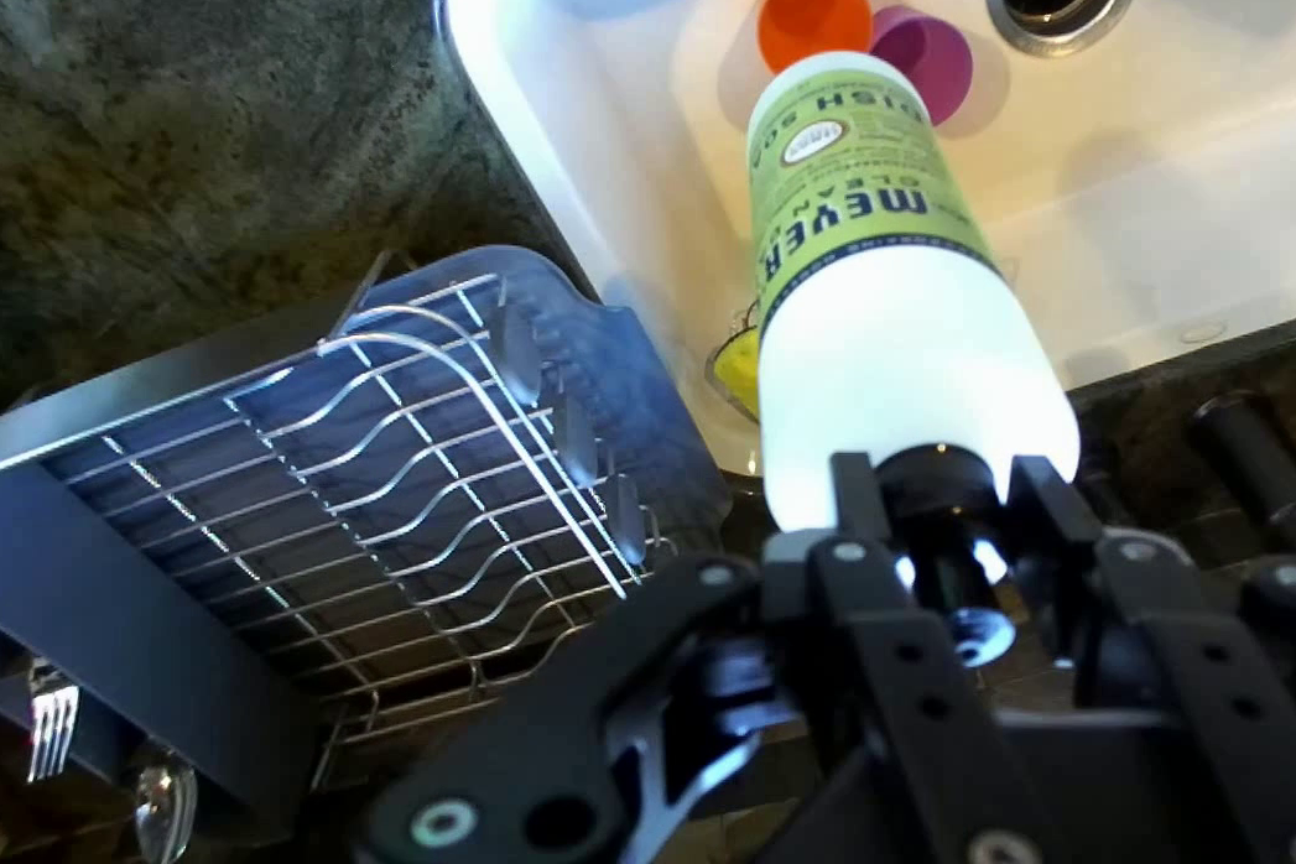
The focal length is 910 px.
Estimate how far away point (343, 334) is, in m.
0.465
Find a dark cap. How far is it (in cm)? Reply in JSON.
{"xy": [942, 479], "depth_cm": 16.1}
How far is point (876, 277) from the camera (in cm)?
18.3
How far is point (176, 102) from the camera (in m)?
0.473
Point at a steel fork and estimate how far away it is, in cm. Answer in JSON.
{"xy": [53, 722], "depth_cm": 54.4}
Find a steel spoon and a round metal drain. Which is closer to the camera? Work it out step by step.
Steel spoon: pixel (165, 808), depth ≈ 56.5 cm
Round metal drain: pixel (1062, 29), depth ≈ 69.3 cm
Compare the depths: 56.5 < 69.3
Closer to the camera: steel spoon
